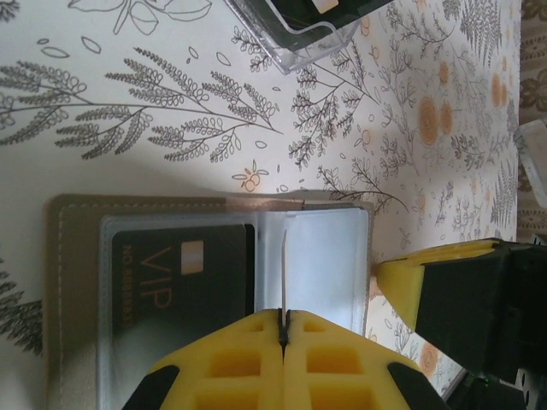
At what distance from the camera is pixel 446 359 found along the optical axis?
0.321 metres

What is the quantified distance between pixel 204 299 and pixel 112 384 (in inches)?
1.44

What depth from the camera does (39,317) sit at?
3.59 inches

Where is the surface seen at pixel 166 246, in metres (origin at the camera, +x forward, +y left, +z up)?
(0.108, 0.036, -0.013)

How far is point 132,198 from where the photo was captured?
0.351ft

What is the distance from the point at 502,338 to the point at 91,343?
6.59 inches

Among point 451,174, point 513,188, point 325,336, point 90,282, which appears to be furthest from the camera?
point 513,188

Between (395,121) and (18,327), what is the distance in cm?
22.6

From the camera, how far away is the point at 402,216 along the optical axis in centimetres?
24.2

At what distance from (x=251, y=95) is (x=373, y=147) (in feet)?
0.332

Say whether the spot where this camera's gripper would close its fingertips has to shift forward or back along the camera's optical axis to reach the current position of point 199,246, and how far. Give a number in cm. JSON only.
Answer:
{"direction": "forward", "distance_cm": 2.3}

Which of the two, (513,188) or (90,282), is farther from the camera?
(513,188)

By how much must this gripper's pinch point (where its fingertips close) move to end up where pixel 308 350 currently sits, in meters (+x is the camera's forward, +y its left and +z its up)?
(-0.025, -0.005, 0.004)

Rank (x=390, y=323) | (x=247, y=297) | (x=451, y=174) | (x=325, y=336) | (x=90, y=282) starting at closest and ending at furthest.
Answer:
(x=325, y=336) → (x=90, y=282) → (x=247, y=297) → (x=390, y=323) → (x=451, y=174)

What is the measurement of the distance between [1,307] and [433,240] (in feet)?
0.944

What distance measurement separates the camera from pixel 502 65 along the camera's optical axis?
0.427m

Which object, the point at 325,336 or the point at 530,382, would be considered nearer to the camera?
the point at 325,336

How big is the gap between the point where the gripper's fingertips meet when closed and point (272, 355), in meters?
0.028

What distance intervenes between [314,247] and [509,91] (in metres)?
0.462

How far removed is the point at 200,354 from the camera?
6.7 centimetres

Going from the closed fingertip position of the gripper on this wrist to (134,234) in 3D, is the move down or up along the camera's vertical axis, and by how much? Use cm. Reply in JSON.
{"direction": "up", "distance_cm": 2.5}

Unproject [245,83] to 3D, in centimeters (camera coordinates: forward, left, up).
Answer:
(13.8, 1.3, 5.1)

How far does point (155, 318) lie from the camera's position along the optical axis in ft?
0.348

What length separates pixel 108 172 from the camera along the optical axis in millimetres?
102

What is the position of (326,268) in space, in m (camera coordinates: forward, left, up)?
(0.166, -0.025, -0.032)

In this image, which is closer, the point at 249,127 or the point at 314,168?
the point at 249,127

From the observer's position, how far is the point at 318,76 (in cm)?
17.1
